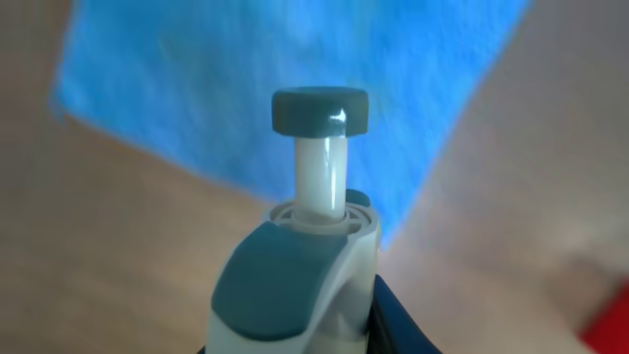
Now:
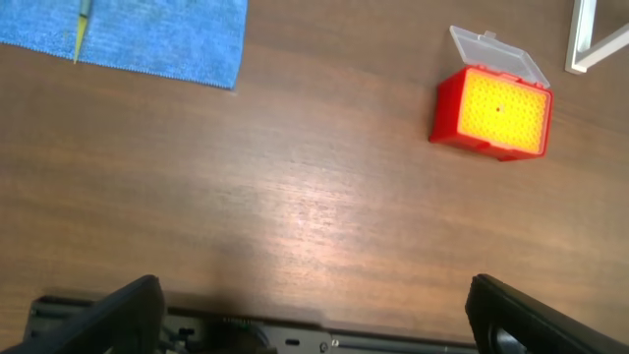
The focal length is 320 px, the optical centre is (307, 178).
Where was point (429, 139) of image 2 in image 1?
[582, 336]
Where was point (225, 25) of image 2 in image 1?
[409, 164]
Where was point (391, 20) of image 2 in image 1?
[618, 190]
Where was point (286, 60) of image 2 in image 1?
[464, 220]
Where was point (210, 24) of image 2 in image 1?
[392, 160]
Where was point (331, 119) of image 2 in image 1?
[483, 295]
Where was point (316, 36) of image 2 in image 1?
[513, 197]
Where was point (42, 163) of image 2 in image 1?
[159, 286]
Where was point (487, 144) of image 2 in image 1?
out of view
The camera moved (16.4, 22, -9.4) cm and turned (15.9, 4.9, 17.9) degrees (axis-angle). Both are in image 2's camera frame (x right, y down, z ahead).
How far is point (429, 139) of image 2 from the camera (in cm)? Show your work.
In image 1: (582, 336)
Lens distortion: small
With the camera's turn undone = (582, 336) rotated by (-15.9, -4.9, -17.9) degrees = (624, 343)
Shift in y = 343 - 139 = 204 px
Pixels from centre = 343 - 178 = 165 px
Depth = (focal length * move down - pixels from centre * move ahead) / shift = (320 * 22 - 165 * (-9.4)) / 204 = (7040 - (-1551)) / 204 = 8591 / 204 = 42.1 cm
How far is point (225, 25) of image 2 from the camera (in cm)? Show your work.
In image 1: (409, 164)
Lens distortion: small
With the camera's turn undone = (409, 164) rotated by (-15.9, -4.9, -17.9) degrees = (386, 225)
Shift in y = 225 - 25 = 200 px
Pixels from centre = 225 - 178 = 47 px
Depth = (focal length * move down - pixels from centre * move ahead) / shift = (320 * 22 - 47 * (-9.4)) / 200 = (7040 - (-441.8)) / 200 = 7481.8 / 200 = 37.4 cm
